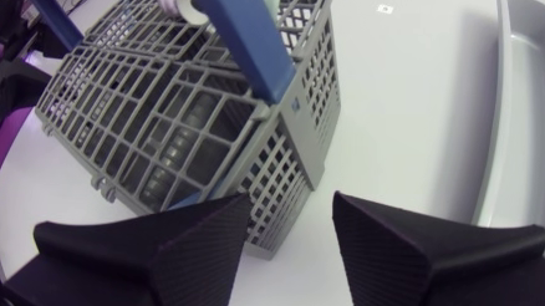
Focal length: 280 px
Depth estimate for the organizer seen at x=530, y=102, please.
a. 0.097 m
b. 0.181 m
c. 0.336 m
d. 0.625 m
b. 0.181 m
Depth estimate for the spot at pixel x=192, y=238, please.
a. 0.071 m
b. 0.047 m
a. 0.071 m
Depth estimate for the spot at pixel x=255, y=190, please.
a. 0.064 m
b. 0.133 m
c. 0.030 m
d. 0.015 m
b. 0.133 m
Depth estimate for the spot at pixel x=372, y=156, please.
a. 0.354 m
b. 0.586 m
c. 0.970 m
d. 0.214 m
d. 0.214 m
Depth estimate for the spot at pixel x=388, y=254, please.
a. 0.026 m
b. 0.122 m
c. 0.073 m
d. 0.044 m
c. 0.073 m
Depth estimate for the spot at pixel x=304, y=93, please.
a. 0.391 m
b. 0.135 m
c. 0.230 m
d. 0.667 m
b. 0.135 m
